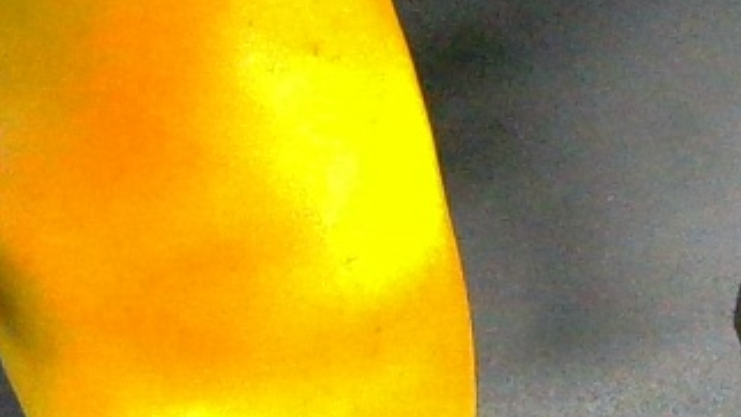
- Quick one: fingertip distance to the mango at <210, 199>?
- It's 0.019 m.
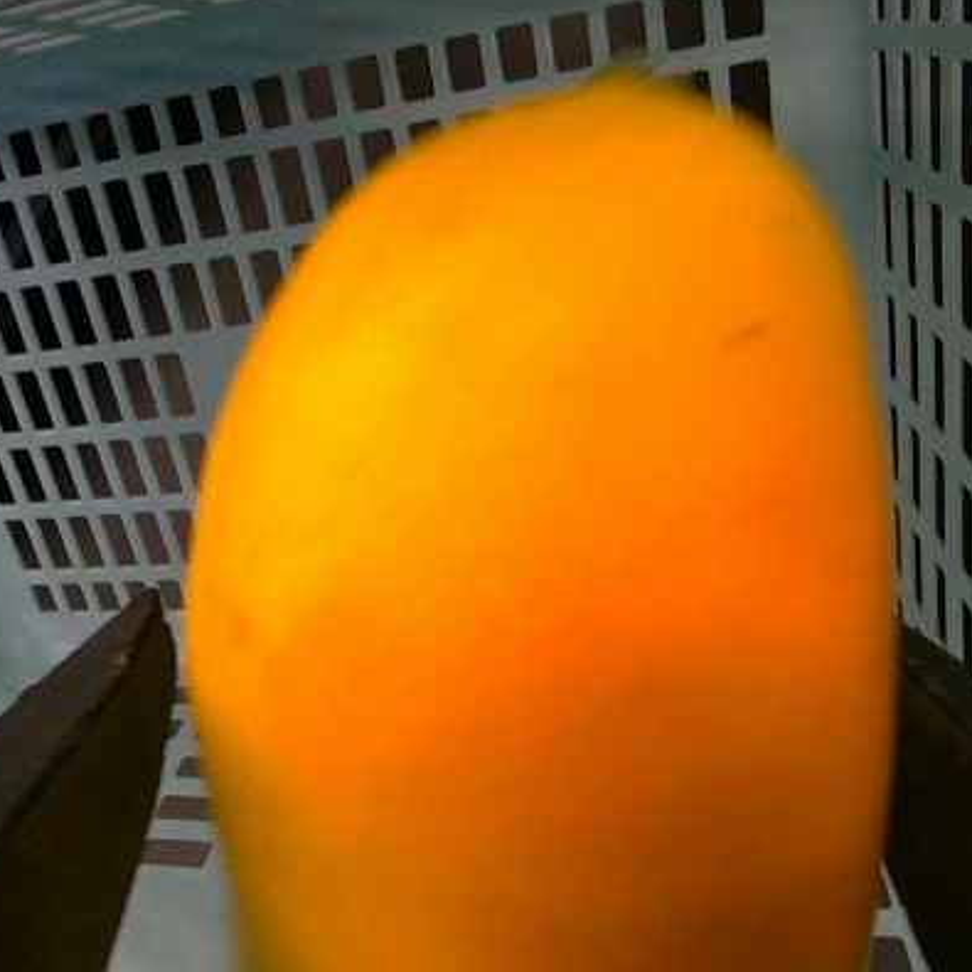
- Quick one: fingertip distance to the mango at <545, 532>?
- It's 0.033 m.
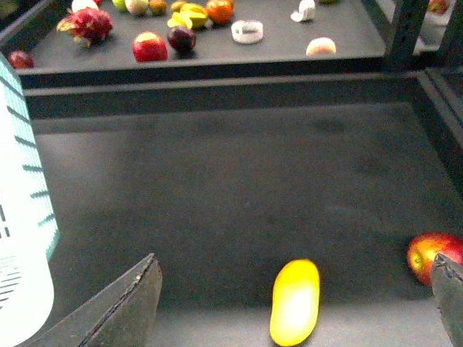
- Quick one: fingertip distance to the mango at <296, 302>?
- It's 0.350 m.
